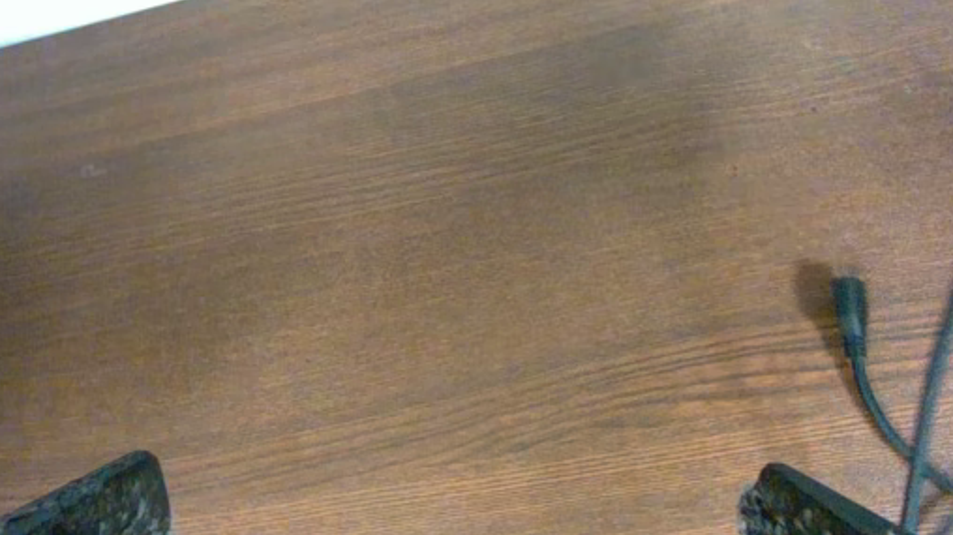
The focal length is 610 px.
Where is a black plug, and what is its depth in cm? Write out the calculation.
Position in the image: (850, 295)
Opposite edges: (846, 275), (860, 355)
Apparent span = √((860 - 846)² + (355 - 275)²) = 81 px
Real span ≈ 4.4 cm
Distance from the camera = focal length · real span / apparent span = 610 · 4.4 / 81 = 33.1 cm
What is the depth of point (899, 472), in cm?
30.1
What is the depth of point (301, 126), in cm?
45.0
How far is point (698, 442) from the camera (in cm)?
32.2
